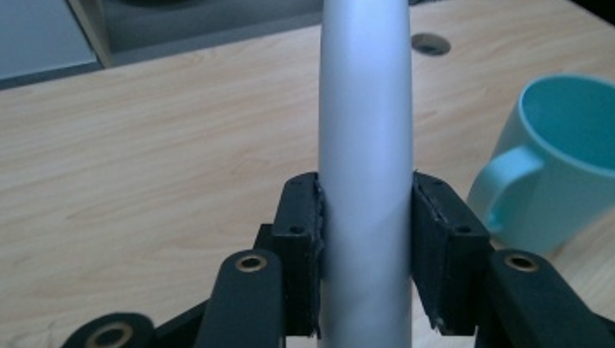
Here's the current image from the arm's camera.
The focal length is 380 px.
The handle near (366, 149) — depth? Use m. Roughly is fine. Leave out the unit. 0.09
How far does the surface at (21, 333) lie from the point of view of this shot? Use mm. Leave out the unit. 231
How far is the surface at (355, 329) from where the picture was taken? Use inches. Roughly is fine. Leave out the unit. 3
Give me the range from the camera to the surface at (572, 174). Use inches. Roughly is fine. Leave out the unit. 8
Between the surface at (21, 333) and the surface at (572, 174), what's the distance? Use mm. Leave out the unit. 331
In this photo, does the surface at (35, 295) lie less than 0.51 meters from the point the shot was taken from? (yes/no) Yes.
